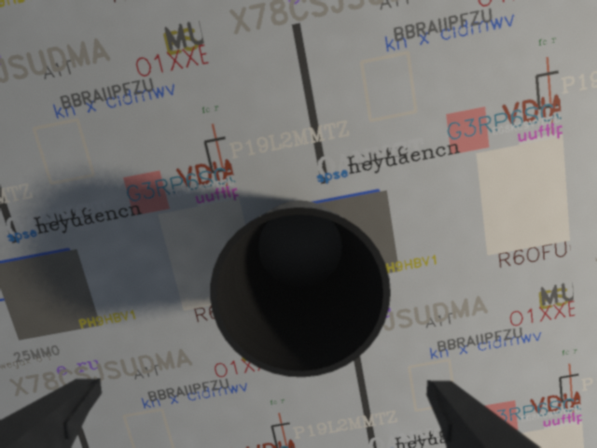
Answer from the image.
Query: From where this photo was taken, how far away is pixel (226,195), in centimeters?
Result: 26.4 centimeters
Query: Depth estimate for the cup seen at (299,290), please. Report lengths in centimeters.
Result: 26.8 centimeters
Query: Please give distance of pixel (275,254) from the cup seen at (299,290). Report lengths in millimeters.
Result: 24 millimeters
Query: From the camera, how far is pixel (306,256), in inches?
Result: 10.5 inches
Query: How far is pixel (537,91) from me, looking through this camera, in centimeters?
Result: 25.1 centimeters
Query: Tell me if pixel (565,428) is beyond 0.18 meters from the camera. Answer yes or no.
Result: yes
